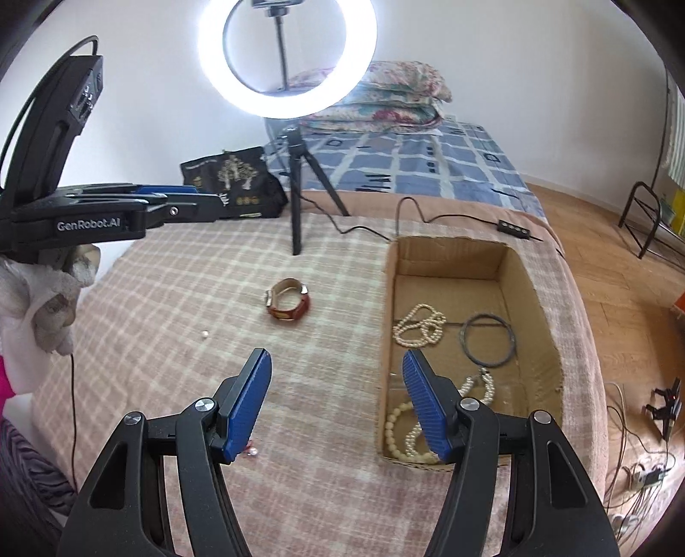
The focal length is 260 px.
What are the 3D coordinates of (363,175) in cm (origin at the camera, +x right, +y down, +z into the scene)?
(6.8, -28.6, 65.0)

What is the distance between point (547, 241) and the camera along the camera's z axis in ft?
1.19

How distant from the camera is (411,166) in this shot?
67.7 centimetres

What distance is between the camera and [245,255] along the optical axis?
1.429 ft

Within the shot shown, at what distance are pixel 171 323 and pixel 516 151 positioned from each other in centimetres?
176.5

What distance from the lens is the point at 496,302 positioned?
0.30 metres

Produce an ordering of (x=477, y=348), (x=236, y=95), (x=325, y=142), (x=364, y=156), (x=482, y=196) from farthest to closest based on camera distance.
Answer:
(x=325, y=142) → (x=364, y=156) → (x=482, y=196) → (x=236, y=95) → (x=477, y=348)

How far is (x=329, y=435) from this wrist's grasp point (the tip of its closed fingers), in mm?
146

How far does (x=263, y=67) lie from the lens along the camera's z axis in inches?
33.27

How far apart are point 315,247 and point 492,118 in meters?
1.42

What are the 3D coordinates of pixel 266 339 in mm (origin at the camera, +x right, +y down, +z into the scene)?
(-87, 67, 312)

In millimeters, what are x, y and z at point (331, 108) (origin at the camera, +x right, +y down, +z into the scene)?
(-23, -729, 917)

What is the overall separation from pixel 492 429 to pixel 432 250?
0.951ft

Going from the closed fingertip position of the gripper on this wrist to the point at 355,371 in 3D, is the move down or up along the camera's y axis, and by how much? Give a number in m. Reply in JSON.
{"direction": "down", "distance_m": 0.056}

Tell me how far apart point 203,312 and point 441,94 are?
1.05 meters

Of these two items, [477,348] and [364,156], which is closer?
[477,348]

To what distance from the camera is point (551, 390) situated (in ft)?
0.57

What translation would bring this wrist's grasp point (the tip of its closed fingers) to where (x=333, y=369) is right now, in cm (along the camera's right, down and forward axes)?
(-0.5, 5.5, 14.6)

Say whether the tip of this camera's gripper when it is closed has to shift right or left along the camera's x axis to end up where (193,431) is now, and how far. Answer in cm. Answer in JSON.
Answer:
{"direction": "left", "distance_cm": 4.3}

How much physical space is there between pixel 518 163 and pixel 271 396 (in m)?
1.73

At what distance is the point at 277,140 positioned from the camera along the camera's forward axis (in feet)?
3.47

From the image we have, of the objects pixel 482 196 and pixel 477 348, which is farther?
pixel 482 196

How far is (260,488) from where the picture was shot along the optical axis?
0.621ft

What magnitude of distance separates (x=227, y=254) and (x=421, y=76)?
2.999 feet

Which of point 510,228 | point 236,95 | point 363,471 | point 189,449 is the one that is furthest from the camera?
point 510,228

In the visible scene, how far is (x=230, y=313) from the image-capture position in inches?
13.66

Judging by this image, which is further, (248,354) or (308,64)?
(308,64)
